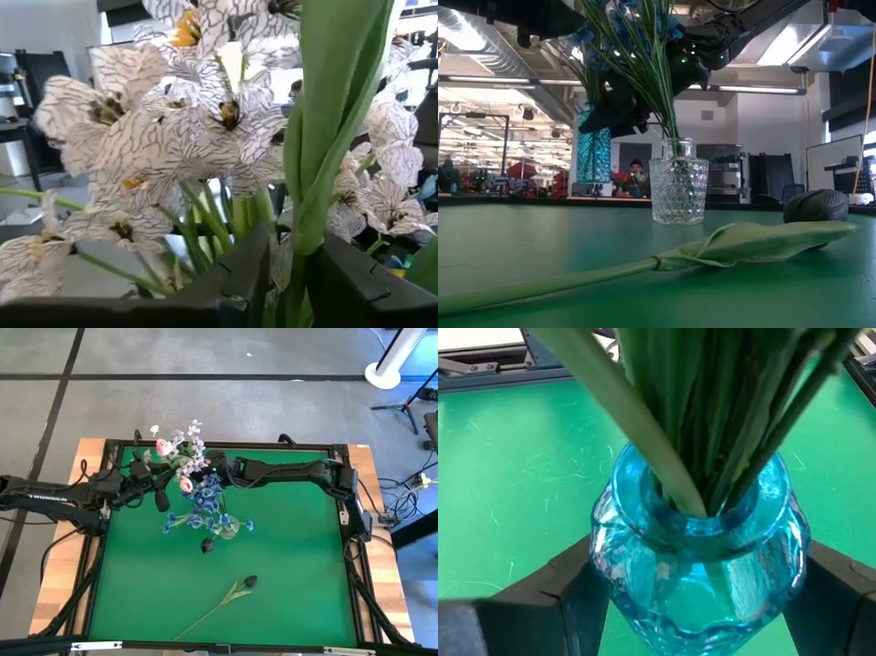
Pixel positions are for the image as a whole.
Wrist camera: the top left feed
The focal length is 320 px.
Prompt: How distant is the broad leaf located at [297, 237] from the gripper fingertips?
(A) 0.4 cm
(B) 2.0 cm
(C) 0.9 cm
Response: (B) 2.0 cm

